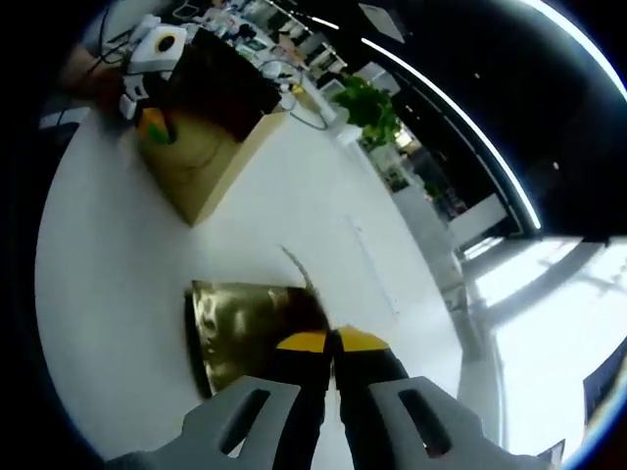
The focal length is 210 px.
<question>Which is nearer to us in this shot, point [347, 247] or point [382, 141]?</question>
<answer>Point [347, 247]</answer>
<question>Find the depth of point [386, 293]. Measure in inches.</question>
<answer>18.2 inches</answer>
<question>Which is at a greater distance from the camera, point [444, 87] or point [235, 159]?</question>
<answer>Point [444, 87]</answer>
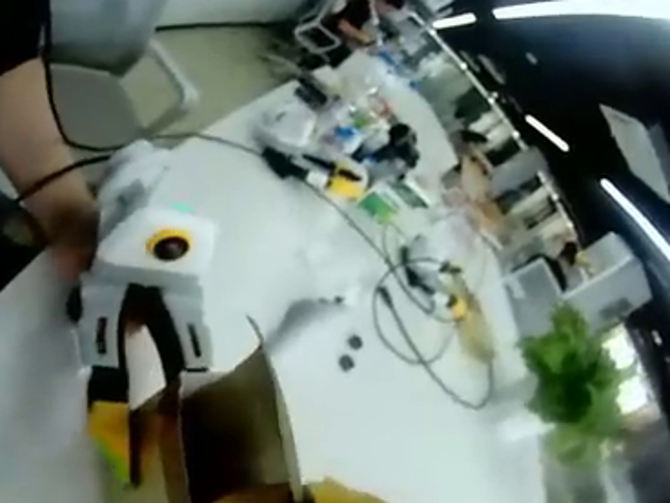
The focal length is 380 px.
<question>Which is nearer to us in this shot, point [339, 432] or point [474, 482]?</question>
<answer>Point [339, 432]</answer>
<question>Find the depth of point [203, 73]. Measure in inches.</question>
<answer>105.1 inches</answer>
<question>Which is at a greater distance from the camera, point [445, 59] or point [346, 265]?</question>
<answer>Point [445, 59]</answer>
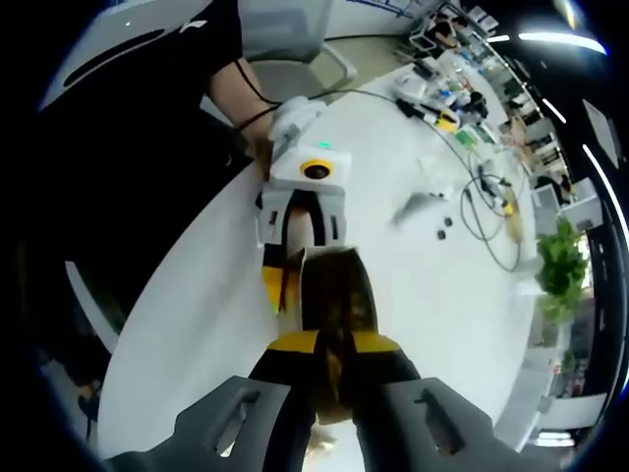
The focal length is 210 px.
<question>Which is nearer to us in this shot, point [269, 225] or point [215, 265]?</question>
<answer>Point [269, 225]</answer>
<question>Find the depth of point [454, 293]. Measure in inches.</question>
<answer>15.0 inches</answer>
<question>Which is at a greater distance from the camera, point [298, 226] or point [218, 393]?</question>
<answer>Point [298, 226]</answer>
